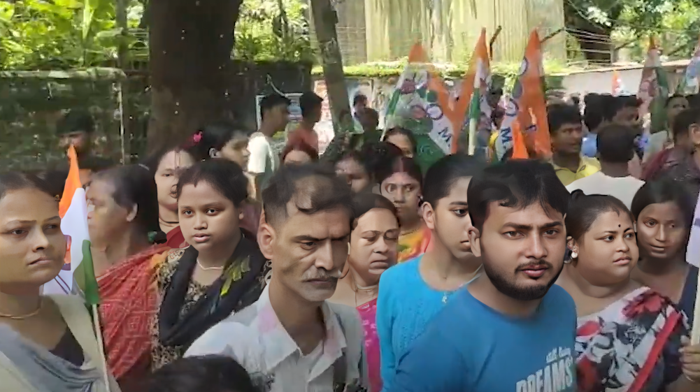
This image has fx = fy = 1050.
<question>I need the actual distance from the floral print top seen at (x=188, y=304) to the necklace seen at (x=461, y=286), not the on-screen one. I need it in metres.</question>
<answer>approximately 0.69 metres</answer>
